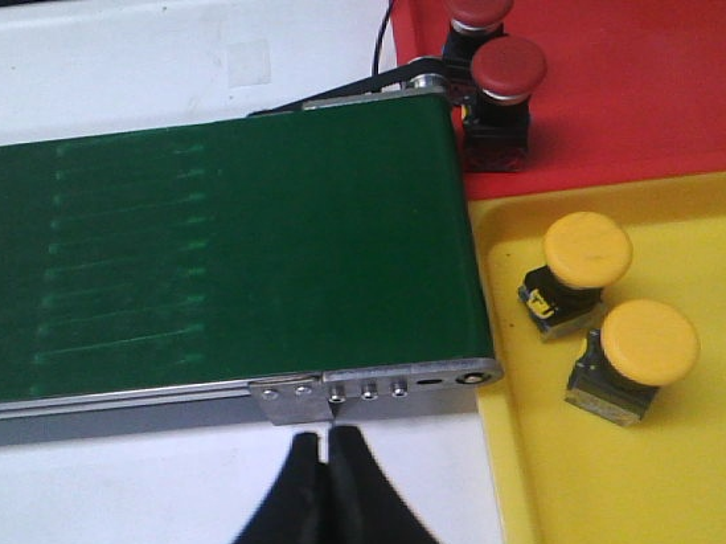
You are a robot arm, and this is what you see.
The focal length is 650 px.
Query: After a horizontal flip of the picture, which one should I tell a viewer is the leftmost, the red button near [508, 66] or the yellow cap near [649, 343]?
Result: The yellow cap
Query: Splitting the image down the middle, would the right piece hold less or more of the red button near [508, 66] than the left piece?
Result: More
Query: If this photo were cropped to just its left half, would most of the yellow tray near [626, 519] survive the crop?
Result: No
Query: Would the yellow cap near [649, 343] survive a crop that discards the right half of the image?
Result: No
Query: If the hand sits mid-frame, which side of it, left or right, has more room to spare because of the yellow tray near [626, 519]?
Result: Left
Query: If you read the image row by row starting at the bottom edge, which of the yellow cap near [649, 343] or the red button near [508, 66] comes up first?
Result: The yellow cap
